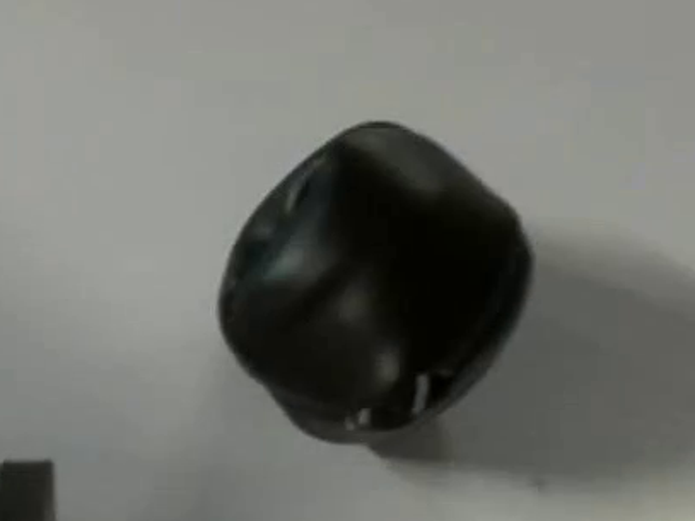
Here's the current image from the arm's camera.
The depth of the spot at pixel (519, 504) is 0.256 meters.
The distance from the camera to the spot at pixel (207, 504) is 0.238 meters.
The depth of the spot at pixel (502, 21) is 0.308 meters.
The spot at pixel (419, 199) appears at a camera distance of 0.204 meters.
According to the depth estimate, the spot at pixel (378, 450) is 0.253 meters from the camera.
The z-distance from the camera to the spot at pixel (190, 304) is 0.256 meters.
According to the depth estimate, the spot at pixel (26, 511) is 0.134 meters from the camera.
